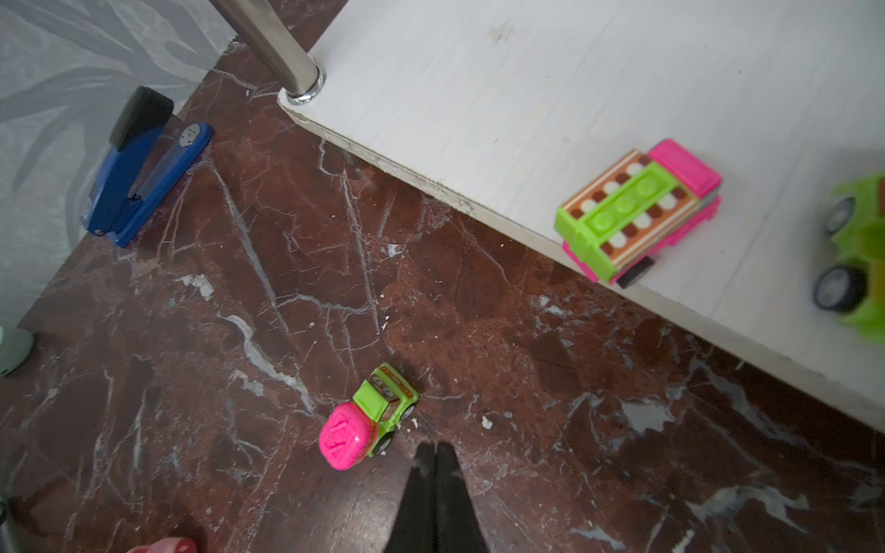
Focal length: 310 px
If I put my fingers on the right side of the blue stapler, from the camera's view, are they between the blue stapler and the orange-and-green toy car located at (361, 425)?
yes

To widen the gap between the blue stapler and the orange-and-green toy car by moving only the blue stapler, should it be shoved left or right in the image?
left

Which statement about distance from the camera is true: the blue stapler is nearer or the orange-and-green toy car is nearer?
the orange-and-green toy car is nearer

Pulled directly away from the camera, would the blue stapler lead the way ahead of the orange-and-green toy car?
yes

